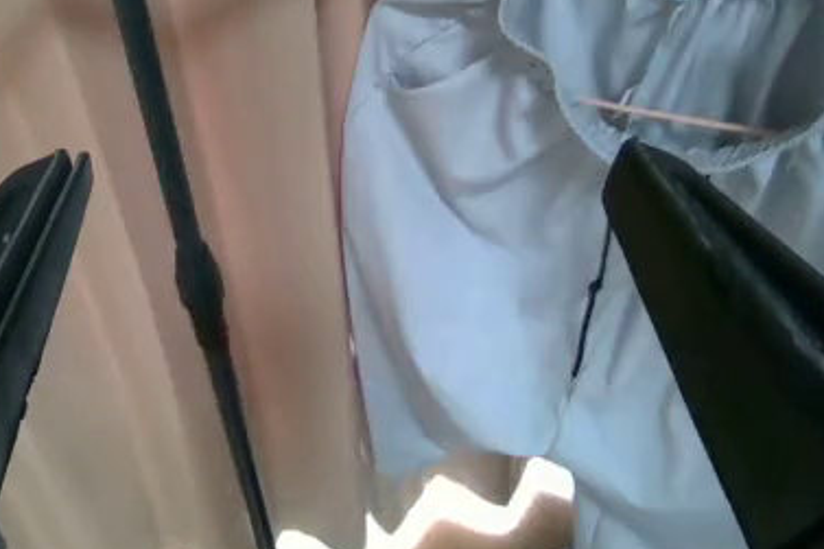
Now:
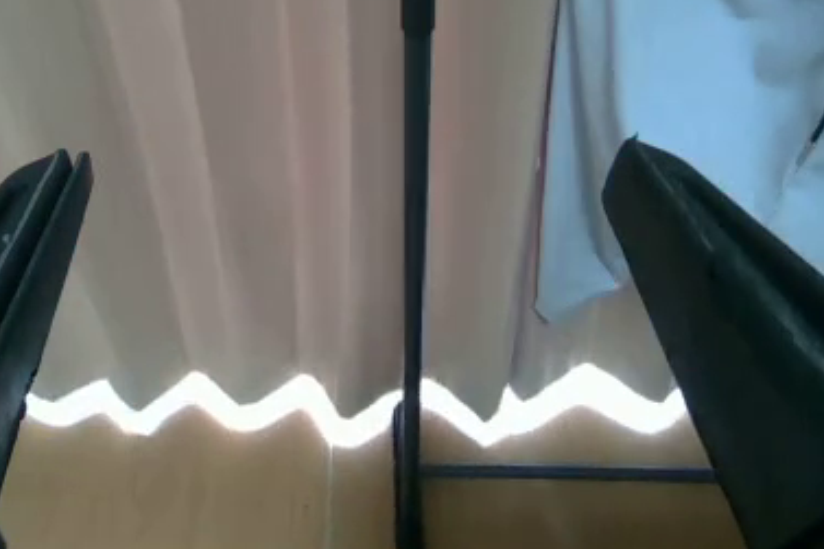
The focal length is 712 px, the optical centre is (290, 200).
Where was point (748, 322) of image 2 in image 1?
on the gripper
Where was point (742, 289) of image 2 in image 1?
on the gripper
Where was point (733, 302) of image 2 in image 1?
on the gripper
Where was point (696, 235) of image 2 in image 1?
on the gripper
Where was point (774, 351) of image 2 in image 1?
on the gripper
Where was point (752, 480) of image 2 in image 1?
on the gripper
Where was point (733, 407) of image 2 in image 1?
on the gripper
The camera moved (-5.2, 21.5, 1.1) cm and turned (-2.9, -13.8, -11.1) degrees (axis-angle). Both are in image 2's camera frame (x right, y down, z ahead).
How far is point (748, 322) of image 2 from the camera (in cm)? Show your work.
In image 1: it moves with the camera, so can't triangulate
Depth by eye ≈ 9.9 cm
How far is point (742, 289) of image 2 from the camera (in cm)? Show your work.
In image 1: it moves with the camera, so can't triangulate
Depth by eye ≈ 10.1 cm
